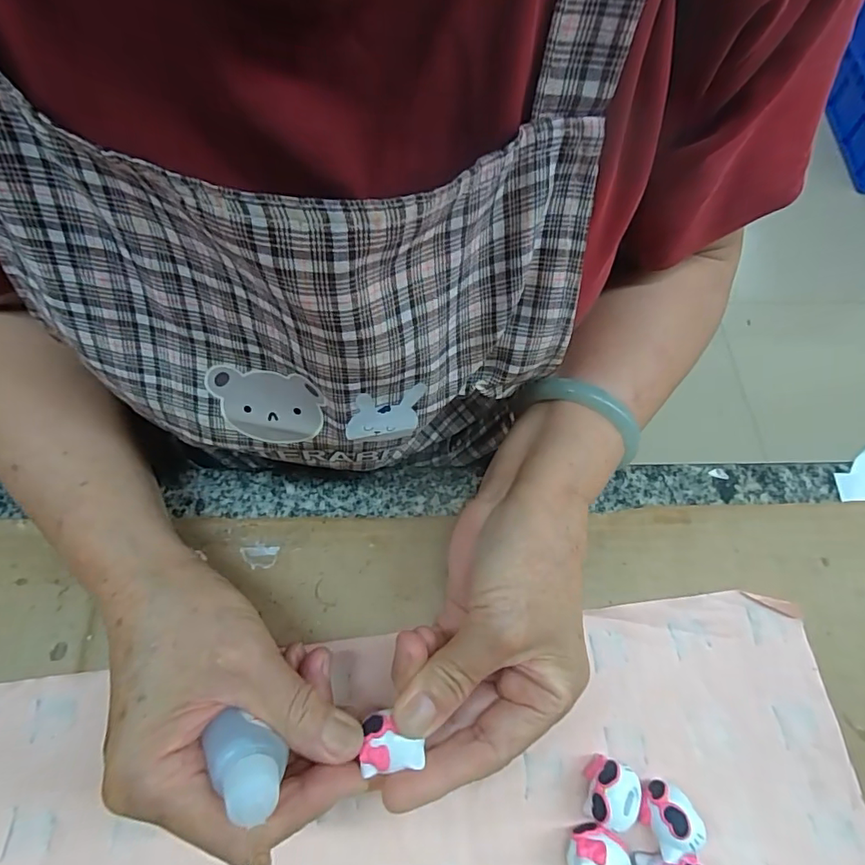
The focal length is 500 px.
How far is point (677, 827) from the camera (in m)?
0.204
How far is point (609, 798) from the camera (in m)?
0.208
